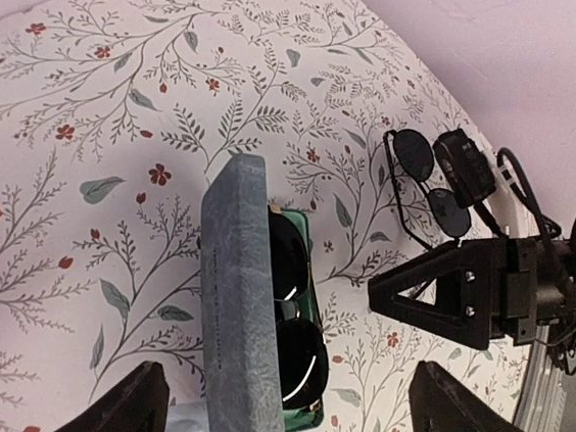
Q1. What depth would a depth sensor at the camera report for pixel [136, 140] (inches)? Number only.
A1. 9.5

Q2. What is the direct line distance between pixel [253, 214] and pixel [136, 140] (inches)? Number only.
A2. 5.3

Q3. How far would I have to move to get from pixel [337, 117] to pixel [559, 212] in a straight line (inches)? Number only.
A3. 22.2

Q4. Which of pixel [559, 212] and pixel [527, 416] is at the front, depth-wise?
A4. pixel [527, 416]

Q5. I want to know how far pixel [253, 214] is from the camera. Report lengths in inches. Number only.
A5. 6.7

Q6. How far is pixel [561, 324] located from pixel [477, 50] (inches)? Number only.
A6. 19.6

Q7. What's the distance from my viewpoint to pixel [477, 50] (inches)? Number only.
A7. 20.2

